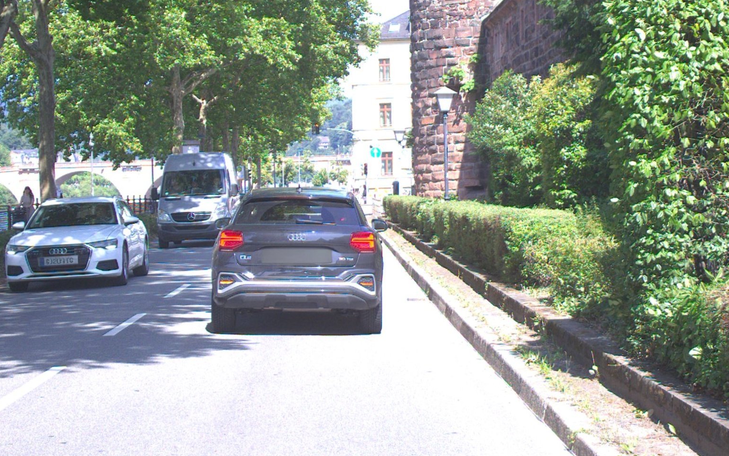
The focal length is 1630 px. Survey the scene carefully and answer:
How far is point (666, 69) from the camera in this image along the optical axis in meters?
10.4

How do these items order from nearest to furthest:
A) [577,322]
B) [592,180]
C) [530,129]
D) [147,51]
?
1. [577,322]
2. [592,180]
3. [530,129]
4. [147,51]

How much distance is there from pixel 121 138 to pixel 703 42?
6407 cm

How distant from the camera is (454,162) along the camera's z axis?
74.6 metres

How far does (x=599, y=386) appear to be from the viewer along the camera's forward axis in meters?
11.1

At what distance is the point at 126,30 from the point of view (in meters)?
68.7

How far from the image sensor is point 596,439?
29.9 feet

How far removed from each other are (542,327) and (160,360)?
3.65 meters

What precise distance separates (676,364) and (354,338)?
22.5ft

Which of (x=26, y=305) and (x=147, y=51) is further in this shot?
(x=147, y=51)

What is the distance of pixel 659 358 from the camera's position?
10.6 metres

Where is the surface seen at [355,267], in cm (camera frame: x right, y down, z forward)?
(-9, 39, 1611)

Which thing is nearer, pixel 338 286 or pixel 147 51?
pixel 338 286

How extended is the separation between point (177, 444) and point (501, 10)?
64.9 metres

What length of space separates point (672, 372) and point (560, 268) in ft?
25.8

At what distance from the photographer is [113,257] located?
2597 centimetres

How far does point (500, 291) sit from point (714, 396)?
35.6ft

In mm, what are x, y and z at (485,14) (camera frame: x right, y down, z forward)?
(5458, -9577, 73450)

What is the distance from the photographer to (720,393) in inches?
348

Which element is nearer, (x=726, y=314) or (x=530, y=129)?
(x=726, y=314)

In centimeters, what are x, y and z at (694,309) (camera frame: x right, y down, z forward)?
(192, 47, 950)

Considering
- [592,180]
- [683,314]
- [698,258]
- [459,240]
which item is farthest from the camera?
[592,180]

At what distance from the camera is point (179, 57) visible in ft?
228
